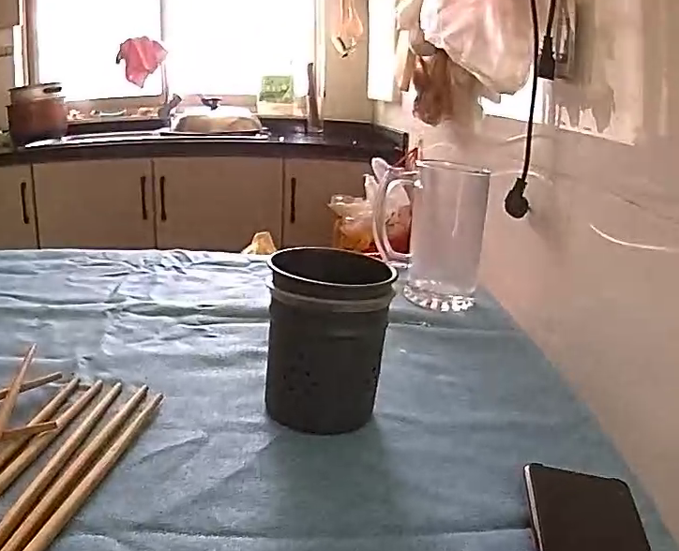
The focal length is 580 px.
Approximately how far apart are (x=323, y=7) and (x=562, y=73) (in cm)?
149.0

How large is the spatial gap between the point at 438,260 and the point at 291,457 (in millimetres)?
337

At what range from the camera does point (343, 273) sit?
1.295 feet

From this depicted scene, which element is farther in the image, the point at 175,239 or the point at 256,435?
the point at 175,239

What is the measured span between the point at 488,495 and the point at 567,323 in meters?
0.443

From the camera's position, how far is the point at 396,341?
51.1 cm

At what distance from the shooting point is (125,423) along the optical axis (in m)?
0.337

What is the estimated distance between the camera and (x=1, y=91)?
1905 mm

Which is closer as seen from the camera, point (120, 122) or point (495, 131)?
point (495, 131)

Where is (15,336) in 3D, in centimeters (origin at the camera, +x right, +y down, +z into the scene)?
(-27.7, 4.6, 43.8)

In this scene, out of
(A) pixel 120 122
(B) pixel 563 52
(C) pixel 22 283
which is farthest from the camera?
(A) pixel 120 122

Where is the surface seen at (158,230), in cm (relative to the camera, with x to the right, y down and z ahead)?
(-51.8, -13.8, 161.6)

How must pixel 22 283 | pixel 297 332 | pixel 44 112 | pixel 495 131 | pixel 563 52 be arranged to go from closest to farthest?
1. pixel 297 332
2. pixel 22 283
3. pixel 563 52
4. pixel 495 131
5. pixel 44 112

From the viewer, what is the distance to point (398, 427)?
377 millimetres

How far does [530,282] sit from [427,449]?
0.526m

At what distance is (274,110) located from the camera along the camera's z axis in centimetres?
209.0

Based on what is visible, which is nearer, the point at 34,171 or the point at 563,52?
the point at 563,52

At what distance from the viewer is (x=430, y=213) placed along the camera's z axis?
1.985 ft

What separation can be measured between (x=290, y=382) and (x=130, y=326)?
0.665ft

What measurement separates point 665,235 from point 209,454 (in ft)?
1.544

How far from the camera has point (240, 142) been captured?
1.578 meters

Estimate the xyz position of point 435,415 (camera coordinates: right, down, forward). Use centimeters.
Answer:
(7.0, 9.6, 39.9)

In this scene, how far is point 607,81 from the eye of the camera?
1.977 ft
